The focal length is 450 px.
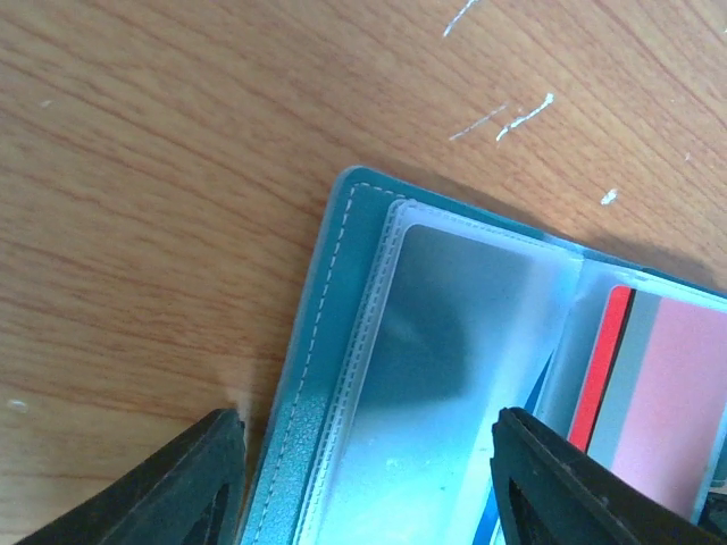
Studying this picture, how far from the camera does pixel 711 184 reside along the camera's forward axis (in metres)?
0.142

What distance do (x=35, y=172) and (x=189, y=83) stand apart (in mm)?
31

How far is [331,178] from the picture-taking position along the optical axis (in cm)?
9.6

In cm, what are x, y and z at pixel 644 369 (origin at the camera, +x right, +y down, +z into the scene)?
(7.9, 2.6, 12.1)

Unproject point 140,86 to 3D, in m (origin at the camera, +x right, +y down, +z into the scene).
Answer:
(-0.040, -0.034, 0.079)

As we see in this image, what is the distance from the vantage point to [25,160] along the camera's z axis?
75 millimetres

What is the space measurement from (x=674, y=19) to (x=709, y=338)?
0.092 metres

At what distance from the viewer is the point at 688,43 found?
0.418 feet

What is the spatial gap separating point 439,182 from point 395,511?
79 millimetres

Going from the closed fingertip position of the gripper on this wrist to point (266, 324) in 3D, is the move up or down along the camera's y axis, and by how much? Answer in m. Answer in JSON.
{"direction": "up", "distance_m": 0.024}

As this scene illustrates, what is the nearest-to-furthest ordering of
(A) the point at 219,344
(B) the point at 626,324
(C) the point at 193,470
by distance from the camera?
(C) the point at 193,470, (A) the point at 219,344, (B) the point at 626,324

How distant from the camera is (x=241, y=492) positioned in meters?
0.097

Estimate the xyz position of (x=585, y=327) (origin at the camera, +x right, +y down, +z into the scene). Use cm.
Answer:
(5.8, 1.4, 11.4)

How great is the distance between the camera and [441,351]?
0.101 m

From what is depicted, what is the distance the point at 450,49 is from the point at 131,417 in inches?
4.13

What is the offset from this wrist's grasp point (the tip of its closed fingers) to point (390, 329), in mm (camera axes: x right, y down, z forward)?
(5, -23, 0)

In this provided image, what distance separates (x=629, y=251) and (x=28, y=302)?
152mm

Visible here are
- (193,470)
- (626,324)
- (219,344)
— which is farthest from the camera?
(626,324)

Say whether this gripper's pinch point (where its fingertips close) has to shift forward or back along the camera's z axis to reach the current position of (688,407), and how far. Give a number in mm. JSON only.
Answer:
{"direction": "forward", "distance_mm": 34}

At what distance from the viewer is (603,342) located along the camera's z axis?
0.116 metres

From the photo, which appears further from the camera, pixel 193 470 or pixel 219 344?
pixel 219 344

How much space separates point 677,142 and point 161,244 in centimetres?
14.7

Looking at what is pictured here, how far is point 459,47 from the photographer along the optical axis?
101 mm

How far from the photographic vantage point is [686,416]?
129mm

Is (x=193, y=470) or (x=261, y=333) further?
(x=261, y=333)

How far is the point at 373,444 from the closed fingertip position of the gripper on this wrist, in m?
0.006

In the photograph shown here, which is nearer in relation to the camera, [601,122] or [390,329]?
[390,329]
